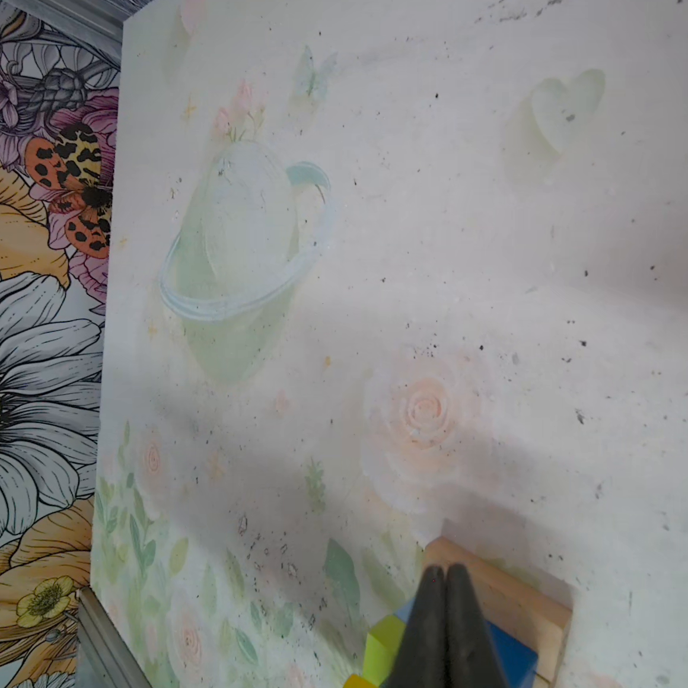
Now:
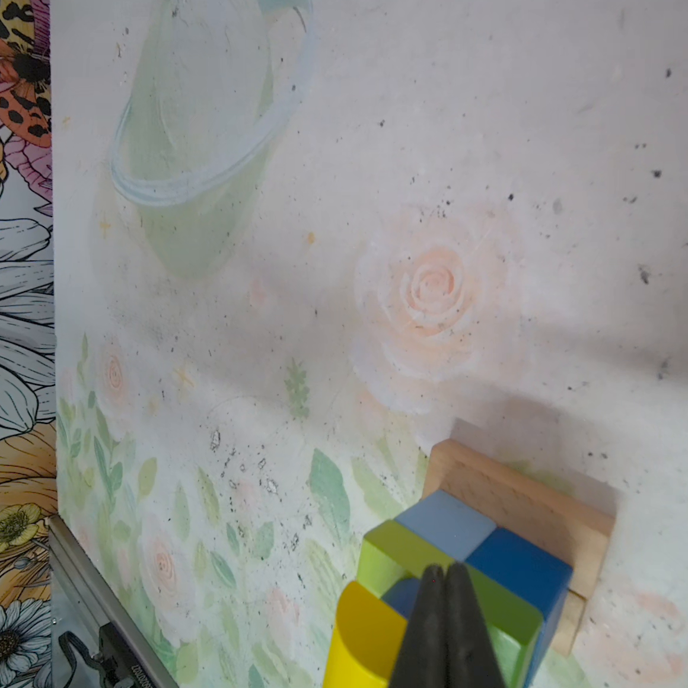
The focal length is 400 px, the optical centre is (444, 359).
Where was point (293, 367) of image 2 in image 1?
[312, 466]
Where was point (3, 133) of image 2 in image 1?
[70, 250]
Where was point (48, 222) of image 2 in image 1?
[100, 320]
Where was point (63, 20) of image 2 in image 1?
[127, 163]
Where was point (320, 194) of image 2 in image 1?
[335, 327]
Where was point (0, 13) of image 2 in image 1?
[75, 158]
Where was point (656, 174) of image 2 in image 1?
[583, 343]
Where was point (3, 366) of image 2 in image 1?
[52, 449]
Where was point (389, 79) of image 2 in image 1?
[389, 247]
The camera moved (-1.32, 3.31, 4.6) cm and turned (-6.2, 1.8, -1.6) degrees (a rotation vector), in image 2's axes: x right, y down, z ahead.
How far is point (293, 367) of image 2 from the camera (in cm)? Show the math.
Match in image 1: (312, 466)
Lens distortion: small, but non-square pixels can throw off triangulation
Depth ≈ 24.1 cm
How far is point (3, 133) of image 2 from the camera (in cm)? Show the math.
Match in image 1: (70, 250)
Lens distortion: small, but non-square pixels can throw off triangulation
Depth ≈ 44.0 cm
